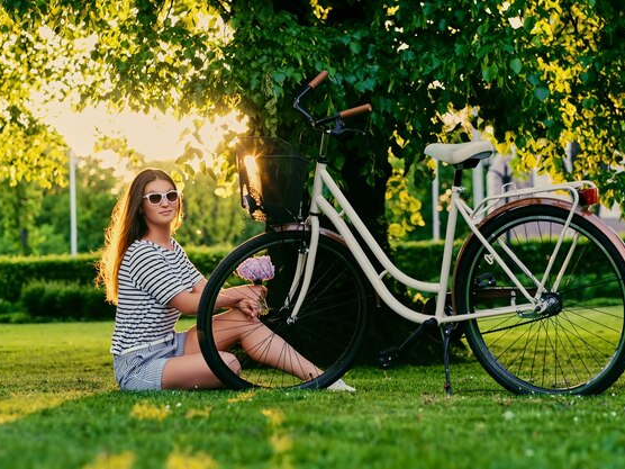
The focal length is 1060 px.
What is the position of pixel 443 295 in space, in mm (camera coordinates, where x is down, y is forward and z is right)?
(310, 5385, 668)

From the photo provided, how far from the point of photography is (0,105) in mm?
11214

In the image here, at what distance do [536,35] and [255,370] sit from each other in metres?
3.38

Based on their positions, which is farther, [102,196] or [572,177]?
[102,196]

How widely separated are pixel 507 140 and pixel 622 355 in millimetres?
4240

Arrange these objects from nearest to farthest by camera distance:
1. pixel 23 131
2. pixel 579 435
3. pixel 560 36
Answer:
pixel 579 435, pixel 560 36, pixel 23 131

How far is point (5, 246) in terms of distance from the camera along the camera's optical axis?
54.0 m

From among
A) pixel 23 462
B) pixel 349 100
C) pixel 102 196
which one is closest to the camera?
pixel 23 462

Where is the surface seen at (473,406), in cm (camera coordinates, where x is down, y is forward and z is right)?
(76, 465, 71)

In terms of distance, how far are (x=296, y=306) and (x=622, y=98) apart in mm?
4824

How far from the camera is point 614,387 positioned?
6415mm

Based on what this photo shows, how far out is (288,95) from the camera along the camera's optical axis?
7.64 metres

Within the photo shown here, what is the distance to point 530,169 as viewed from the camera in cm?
1107

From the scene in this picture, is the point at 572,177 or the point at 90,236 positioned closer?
the point at 572,177

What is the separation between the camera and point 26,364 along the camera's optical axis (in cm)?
1061

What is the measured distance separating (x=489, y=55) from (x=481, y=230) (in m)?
2.16

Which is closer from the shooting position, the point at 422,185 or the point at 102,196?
the point at 422,185

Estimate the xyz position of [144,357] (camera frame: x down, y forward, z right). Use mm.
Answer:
(662, 5725, -908)

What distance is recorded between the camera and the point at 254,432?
3775mm

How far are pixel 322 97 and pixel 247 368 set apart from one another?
2631mm

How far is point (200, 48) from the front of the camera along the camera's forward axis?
7.76 m

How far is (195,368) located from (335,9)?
420cm

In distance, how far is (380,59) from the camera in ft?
24.5
